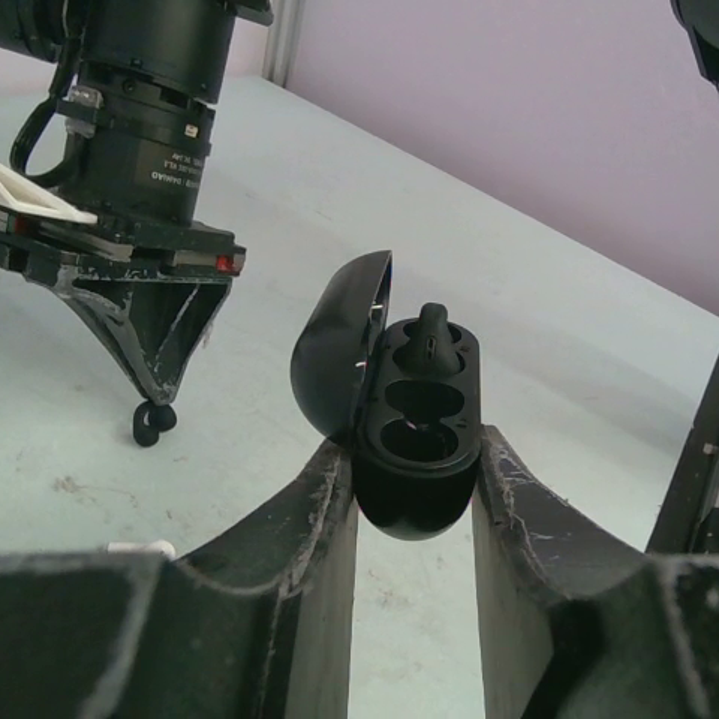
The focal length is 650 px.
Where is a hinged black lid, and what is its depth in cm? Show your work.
Location: (331, 337)
Endpoints: (303, 331), (372, 351)
Span in the image = sqrt((372 - 303)^2 + (351 - 331)^2) = 72 px
Real span: about 1.4 cm
Depth = focal length * real span / span in the image = 650 * 1.4 / 72 = 12.6 cm
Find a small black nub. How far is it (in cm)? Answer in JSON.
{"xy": [435, 331], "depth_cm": 14.0}
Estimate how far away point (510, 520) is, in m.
0.09
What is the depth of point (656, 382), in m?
0.57
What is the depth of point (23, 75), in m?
0.64
